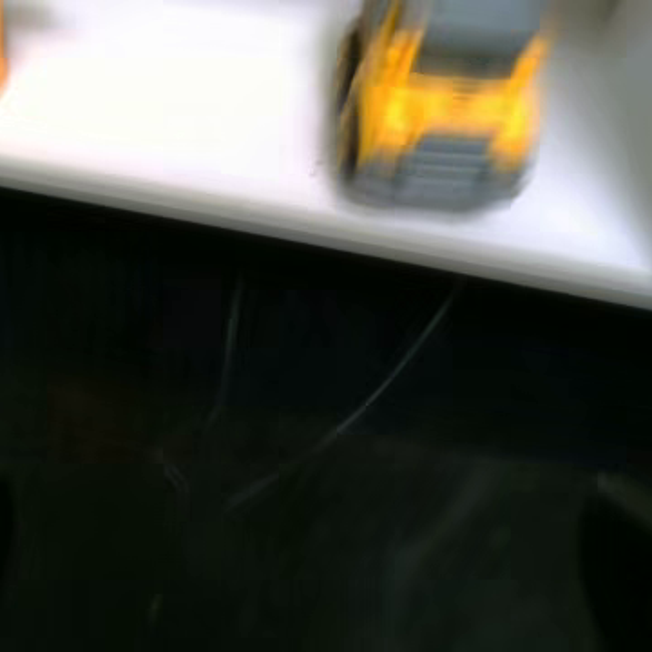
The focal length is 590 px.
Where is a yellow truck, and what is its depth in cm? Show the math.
Position in the image: (437, 98)
Edge pixels: (337, 105), (536, 105)
Apparent span = 536 - 337 = 199 px
Actual span ≈ 6.9 cm
Distance = focal length × actual span / apparent span = 590 × 6.9 / 199 = 20.5 cm
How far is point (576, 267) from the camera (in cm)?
21.0
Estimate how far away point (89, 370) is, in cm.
28.0
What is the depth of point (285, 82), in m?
0.264
